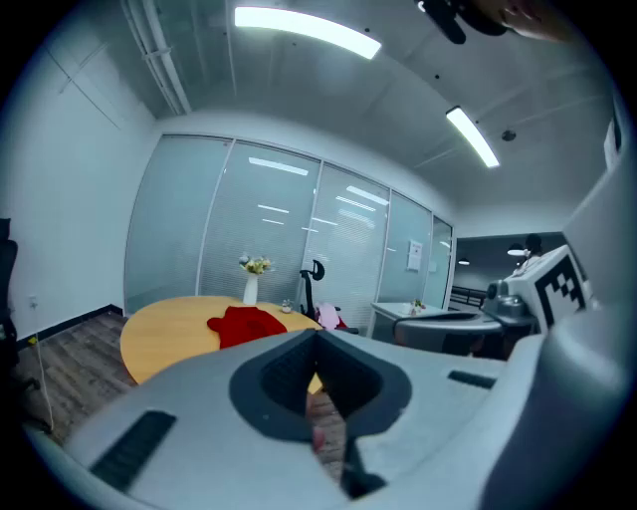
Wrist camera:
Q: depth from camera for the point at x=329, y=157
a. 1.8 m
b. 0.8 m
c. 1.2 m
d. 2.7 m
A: a
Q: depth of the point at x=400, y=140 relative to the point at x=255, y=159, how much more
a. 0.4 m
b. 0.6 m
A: b
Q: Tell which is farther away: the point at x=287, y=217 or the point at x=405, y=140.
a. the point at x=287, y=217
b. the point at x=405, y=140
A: b
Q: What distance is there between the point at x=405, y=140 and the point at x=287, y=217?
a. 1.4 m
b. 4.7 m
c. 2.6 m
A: c
